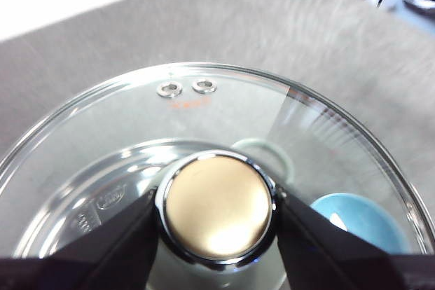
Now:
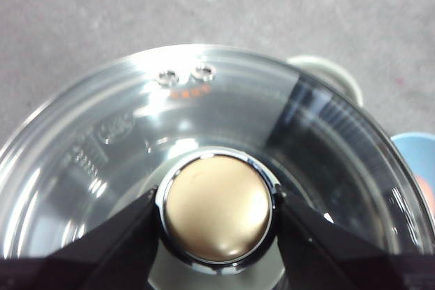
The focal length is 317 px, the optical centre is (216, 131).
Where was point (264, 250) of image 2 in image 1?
on the gripper
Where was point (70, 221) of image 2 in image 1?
hidden
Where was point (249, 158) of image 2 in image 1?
moved
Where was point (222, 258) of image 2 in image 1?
moved
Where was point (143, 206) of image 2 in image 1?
on the gripper
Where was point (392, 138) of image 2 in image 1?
[325, 197]
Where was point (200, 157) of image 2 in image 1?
moved
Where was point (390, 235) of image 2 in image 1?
hidden
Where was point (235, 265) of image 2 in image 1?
moved
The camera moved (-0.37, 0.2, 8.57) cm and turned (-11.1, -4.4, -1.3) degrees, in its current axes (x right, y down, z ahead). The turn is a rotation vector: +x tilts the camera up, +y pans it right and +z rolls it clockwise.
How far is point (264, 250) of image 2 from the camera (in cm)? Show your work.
Same point in image 1: it moves with the camera, so can't triangulate
Depth ≈ 9.5 cm
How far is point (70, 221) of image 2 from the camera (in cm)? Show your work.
Same point in image 1: hidden, so can't triangulate
Depth ≈ 20.5 cm
